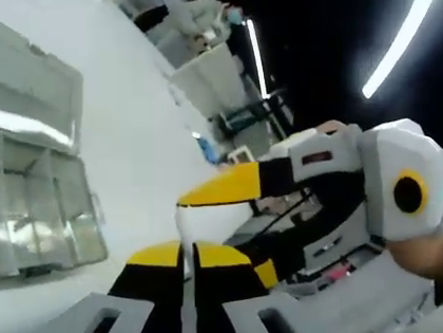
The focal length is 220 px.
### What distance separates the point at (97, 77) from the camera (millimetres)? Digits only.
414

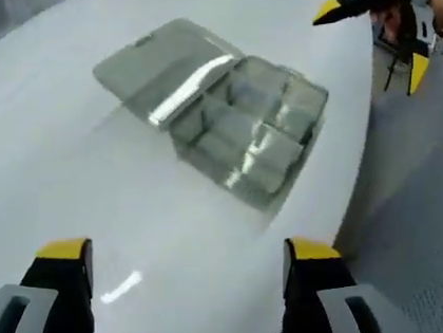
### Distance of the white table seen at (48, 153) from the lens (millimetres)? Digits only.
230

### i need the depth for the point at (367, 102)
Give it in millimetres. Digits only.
318

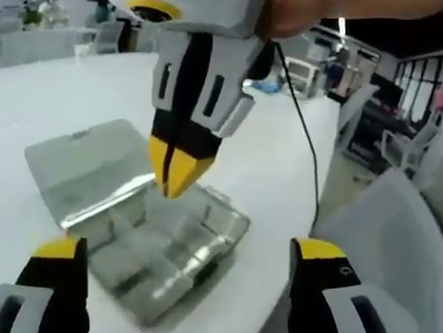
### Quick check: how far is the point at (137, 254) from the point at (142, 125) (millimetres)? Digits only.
313

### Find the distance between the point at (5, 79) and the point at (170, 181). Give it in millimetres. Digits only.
859

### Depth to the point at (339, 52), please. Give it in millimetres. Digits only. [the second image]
394

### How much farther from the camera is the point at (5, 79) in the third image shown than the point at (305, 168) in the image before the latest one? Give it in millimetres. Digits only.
233

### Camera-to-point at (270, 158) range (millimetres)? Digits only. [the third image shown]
494

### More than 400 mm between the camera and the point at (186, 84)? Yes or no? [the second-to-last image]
No.

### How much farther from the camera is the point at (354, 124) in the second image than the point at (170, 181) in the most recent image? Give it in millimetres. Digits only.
128

